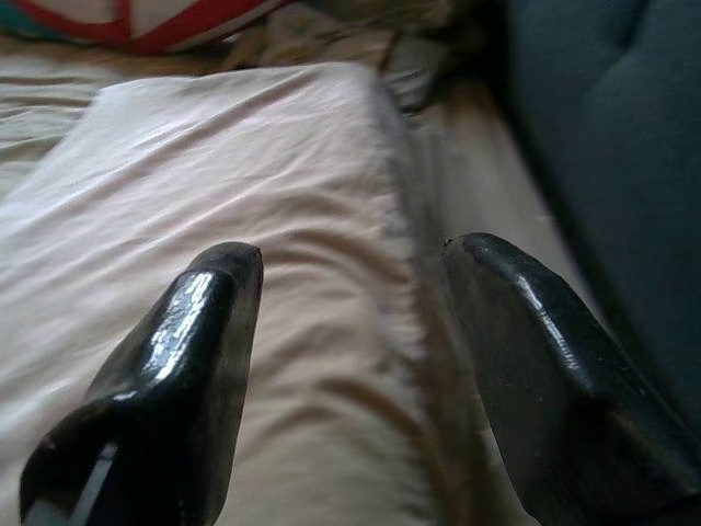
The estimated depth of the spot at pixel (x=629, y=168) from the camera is 347 mm.
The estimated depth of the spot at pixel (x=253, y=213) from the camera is 301 mm.
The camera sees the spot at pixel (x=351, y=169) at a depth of 329 mm.
